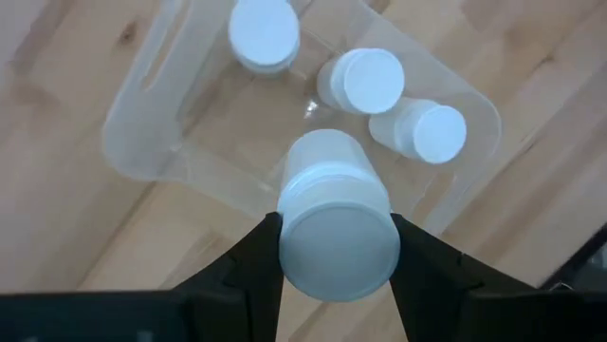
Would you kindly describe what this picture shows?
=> A black gripper holds a white bottle above a translucent plastic bin containing more white bottles, on a wooden surface.
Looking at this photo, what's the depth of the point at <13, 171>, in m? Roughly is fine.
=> 0.23
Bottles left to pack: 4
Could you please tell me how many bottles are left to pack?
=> 4 bottles
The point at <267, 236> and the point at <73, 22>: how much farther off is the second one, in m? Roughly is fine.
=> 0.13
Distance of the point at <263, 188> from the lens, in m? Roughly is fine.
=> 0.26
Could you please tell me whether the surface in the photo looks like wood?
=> Yes, the surface looks like light-coloured wood.
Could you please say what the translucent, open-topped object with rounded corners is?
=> A plastic bin
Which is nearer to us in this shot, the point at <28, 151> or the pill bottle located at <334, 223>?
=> pill bottle located at <334, 223>
